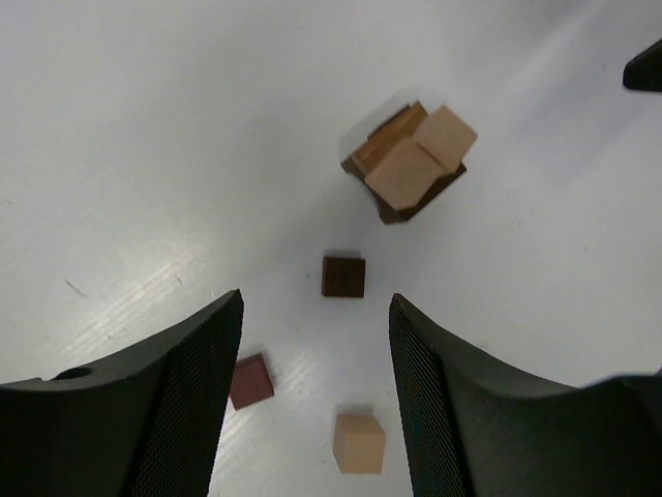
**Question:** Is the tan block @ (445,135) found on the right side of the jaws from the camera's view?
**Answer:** Yes.

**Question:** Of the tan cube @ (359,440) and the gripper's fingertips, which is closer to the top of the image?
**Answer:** The gripper's fingertips.

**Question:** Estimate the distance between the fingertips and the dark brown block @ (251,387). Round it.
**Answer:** Approximately 16 centimetres.

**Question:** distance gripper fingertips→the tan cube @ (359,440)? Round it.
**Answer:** Approximately 18 centimetres.

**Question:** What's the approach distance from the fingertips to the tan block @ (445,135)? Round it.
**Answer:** Approximately 13 centimetres.

